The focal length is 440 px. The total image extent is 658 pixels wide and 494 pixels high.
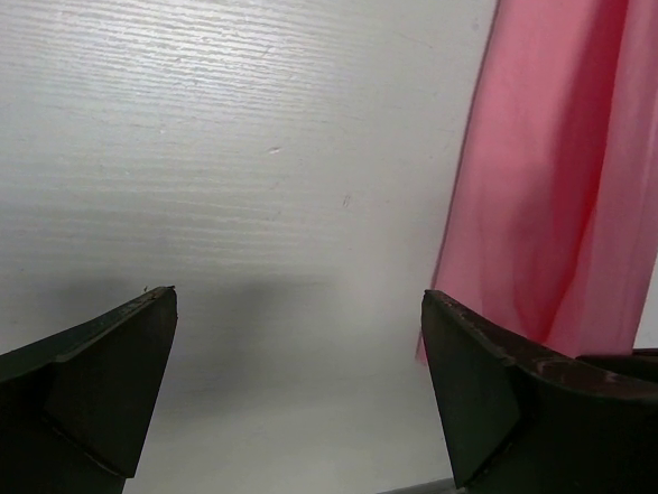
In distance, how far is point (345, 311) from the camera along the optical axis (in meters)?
0.259

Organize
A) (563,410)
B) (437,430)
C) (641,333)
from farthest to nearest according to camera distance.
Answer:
(641,333) > (437,430) > (563,410)

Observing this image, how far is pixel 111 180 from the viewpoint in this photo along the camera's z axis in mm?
195

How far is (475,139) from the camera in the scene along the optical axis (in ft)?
0.863

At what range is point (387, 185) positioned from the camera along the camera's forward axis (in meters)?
0.250

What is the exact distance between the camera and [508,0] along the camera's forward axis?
24.9 cm

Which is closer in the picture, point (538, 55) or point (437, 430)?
point (538, 55)

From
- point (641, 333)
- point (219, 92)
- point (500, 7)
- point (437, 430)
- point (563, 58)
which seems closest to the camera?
point (219, 92)

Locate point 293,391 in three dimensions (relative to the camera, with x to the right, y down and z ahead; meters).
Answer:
(-0.021, 0.085, 0.259)

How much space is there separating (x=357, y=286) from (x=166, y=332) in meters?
0.136

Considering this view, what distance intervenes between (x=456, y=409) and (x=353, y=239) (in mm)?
145

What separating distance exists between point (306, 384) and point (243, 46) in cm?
18.7

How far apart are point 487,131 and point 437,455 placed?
0.227 metres

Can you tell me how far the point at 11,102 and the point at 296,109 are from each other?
0.123 meters

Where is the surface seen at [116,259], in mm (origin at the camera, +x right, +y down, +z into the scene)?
(-101, 6, 203)

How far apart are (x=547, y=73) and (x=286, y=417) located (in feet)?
0.858

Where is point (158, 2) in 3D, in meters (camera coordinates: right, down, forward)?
(-0.073, -0.105, 0.185)

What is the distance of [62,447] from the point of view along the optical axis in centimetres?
8.3

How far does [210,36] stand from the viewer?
196 mm

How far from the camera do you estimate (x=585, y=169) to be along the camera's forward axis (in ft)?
0.956

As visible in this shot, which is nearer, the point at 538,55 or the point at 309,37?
the point at 309,37

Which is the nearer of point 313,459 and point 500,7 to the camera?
point 500,7

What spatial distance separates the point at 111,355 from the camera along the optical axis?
0.337 ft
